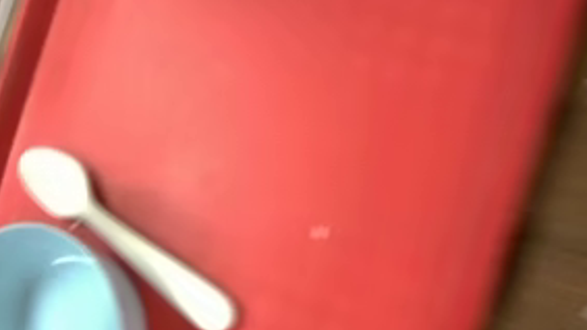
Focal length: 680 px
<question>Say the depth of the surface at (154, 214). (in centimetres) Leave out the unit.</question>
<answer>36.6</answer>
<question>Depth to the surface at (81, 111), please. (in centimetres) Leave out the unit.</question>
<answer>39.1</answer>
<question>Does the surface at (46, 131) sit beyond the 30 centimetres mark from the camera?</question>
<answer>Yes</answer>
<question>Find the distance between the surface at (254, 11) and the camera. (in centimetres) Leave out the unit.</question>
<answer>36.6</answer>
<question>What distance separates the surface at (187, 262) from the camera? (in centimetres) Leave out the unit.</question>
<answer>35.7</answer>
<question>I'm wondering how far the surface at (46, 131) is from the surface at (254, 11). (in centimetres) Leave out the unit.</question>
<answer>14.5</answer>
